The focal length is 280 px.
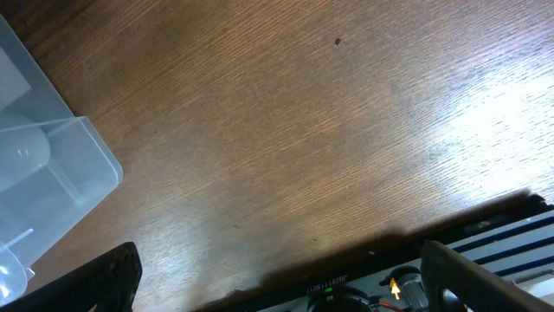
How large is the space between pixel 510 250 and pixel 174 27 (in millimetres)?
346

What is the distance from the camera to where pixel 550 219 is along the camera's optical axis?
0.229m

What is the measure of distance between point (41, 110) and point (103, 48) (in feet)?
0.303

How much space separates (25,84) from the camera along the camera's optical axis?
0.846ft

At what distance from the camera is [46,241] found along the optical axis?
335mm

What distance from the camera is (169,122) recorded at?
0.845ft

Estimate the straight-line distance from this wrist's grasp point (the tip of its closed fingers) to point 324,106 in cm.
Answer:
16.4

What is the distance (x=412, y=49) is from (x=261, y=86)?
11.9 centimetres

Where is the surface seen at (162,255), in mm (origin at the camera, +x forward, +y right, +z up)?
(319, -128, -114)

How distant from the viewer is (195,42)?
0.229m

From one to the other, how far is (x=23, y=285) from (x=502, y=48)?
0.351 metres

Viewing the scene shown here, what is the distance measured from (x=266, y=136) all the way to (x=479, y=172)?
185mm

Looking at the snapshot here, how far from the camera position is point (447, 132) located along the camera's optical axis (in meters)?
0.228

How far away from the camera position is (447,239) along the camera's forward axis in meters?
0.253

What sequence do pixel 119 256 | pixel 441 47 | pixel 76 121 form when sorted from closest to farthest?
pixel 119 256 → pixel 441 47 → pixel 76 121

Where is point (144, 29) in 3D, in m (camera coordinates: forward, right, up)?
(0.231, -0.108, 0.103)

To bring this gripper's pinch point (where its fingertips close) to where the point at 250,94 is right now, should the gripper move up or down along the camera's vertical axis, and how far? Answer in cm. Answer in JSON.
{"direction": "up", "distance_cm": 8.6}

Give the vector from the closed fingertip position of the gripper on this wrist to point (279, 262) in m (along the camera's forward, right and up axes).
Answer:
(0.205, 0.005, -0.080)

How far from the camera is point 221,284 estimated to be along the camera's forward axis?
323 millimetres

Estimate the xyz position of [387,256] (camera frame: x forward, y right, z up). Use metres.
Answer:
(0.270, 0.109, -0.098)

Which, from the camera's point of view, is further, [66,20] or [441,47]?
[66,20]

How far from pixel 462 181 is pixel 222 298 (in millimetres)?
282

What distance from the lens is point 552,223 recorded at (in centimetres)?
22.9

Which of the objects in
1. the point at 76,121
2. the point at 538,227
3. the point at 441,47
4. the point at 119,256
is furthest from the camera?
the point at 76,121

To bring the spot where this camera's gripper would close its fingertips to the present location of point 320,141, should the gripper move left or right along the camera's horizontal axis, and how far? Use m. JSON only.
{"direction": "right", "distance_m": 0.040}

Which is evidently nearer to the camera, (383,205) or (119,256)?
(119,256)

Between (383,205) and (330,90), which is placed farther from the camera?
(383,205)
